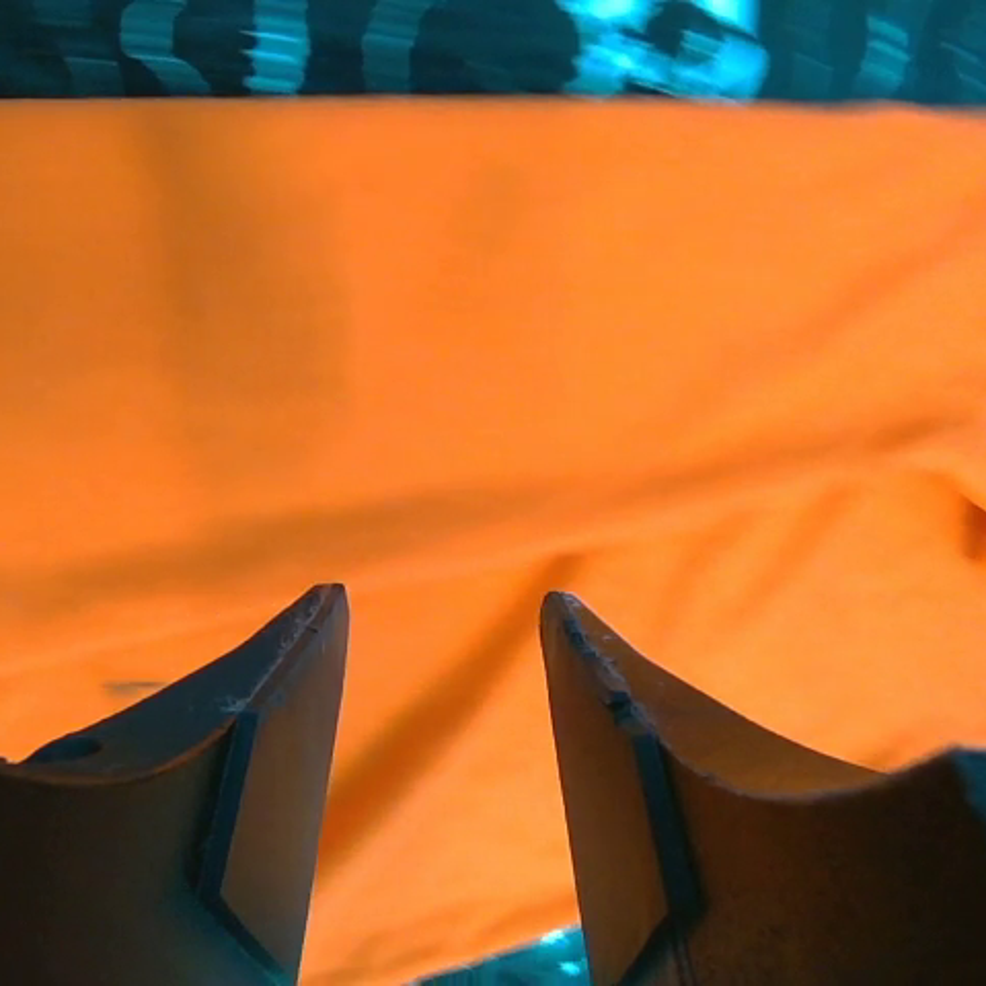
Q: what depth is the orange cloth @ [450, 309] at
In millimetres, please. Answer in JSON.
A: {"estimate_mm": 219}
